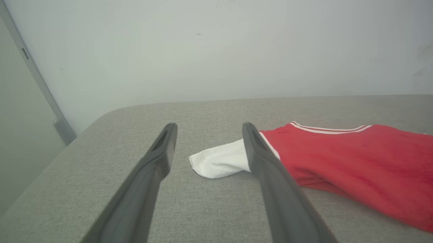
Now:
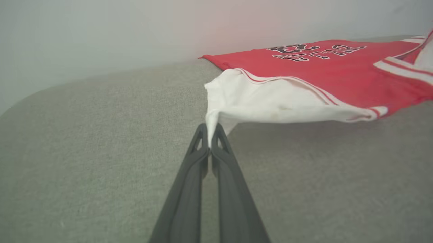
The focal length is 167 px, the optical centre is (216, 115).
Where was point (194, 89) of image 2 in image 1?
[225, 115]
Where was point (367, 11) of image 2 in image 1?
[381, 73]
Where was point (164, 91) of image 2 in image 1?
[206, 115]
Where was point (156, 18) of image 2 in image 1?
[207, 70]
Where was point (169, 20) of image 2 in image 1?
[215, 72]
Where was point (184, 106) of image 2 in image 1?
[217, 124]
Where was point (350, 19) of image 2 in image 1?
[365, 79]
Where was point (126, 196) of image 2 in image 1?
[178, 163]
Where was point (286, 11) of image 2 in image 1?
[304, 71]
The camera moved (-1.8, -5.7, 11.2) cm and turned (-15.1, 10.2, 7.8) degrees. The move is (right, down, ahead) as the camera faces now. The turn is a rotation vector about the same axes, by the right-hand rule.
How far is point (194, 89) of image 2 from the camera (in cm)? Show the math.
Same point in image 1: (225, 115)
Lens distortion: small
Corrected for the turn = (225, 115) rotated by (15.1, -10.2, -7.8) degrees = (192, 71)
Parallax in y = 71 - 89 = -18 px
Pixels from centre = 71 - 115 = -44 px
Depth = (focal length * move down - pixels from centre * move ahead) / parallax = (167 * (-5.7) - (-44) * 11.2) / (-18) = (-951.9 - (-492.8)) / (-18) = -459.1 / (-18) = 25.5 cm
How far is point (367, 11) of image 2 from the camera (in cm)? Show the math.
Same point in image 1: (381, 73)
Lens distortion: too large to triangulate
Depth by eye ≈ 51.5 cm
